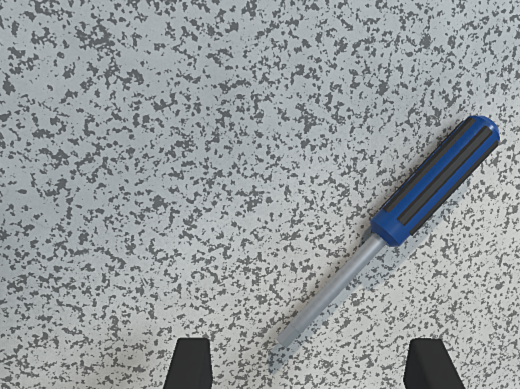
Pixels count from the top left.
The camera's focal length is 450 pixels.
Query: How far are the tips of the gripper jaws from the screwdriver @ (408,208)?
Result: 3.4 in.
Query: Under 3 in from my fingertips to the surface at (4,3)?
Result: No.
